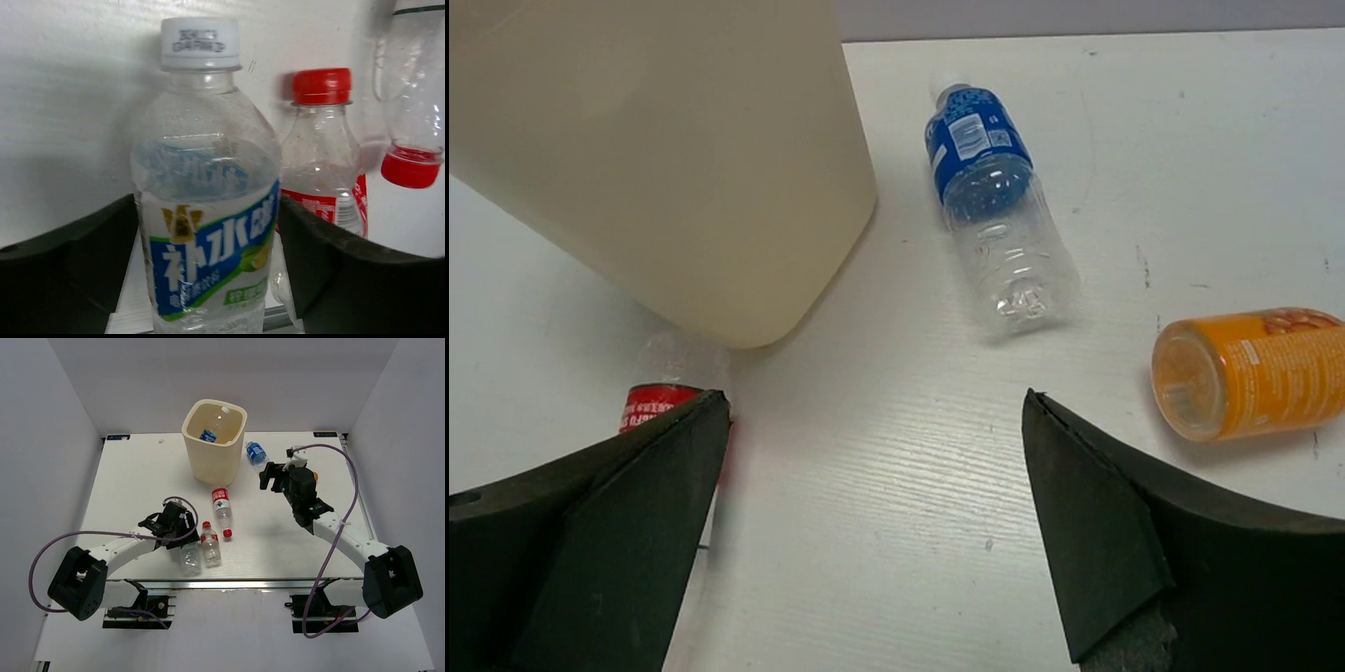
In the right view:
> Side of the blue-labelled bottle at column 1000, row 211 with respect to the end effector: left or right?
right
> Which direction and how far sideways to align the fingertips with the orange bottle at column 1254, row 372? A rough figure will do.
right by 17 cm
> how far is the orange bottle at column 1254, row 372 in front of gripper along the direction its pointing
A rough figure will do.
~7 cm
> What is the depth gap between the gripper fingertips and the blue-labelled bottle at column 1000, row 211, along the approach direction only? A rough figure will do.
~22 cm
